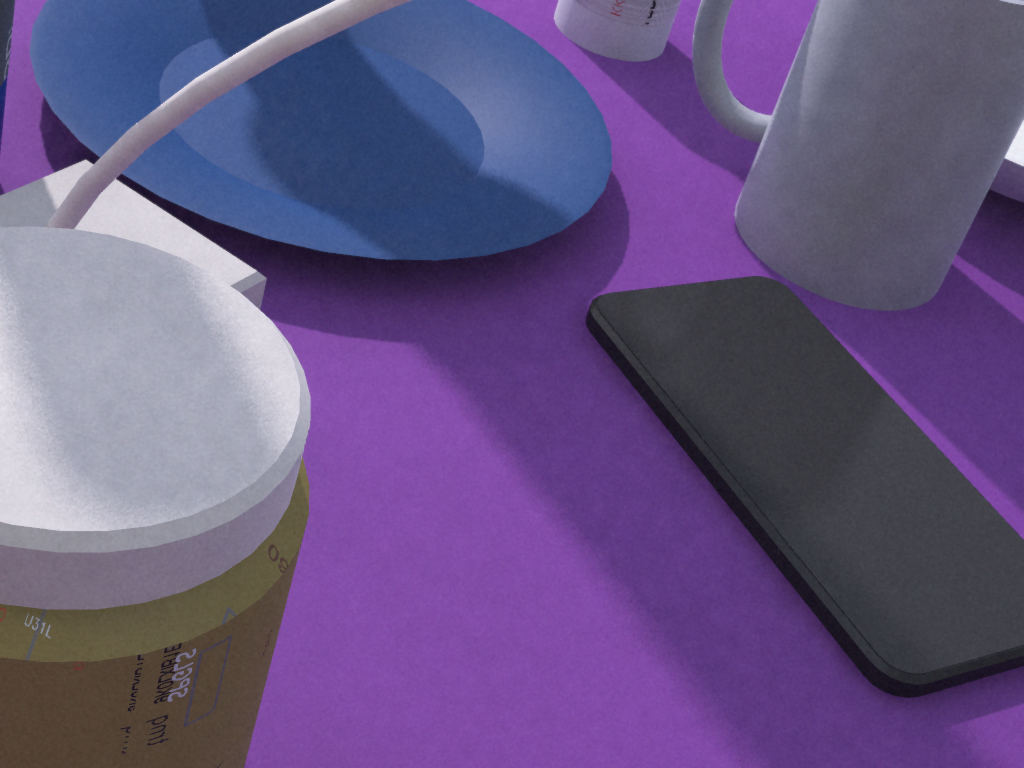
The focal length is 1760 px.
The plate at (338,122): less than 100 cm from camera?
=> yes
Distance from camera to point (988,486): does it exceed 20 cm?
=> yes
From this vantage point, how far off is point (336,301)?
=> 50.3 cm
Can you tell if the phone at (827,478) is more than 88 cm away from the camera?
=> no
